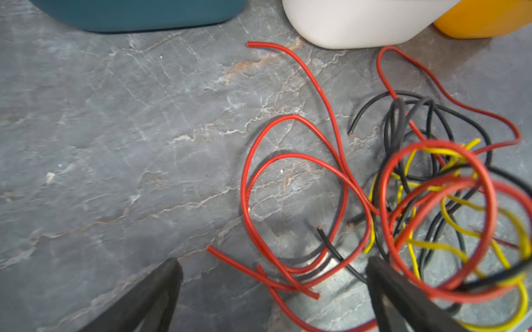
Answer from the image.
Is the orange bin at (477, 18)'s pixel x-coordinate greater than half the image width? yes
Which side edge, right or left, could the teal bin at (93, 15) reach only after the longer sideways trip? right
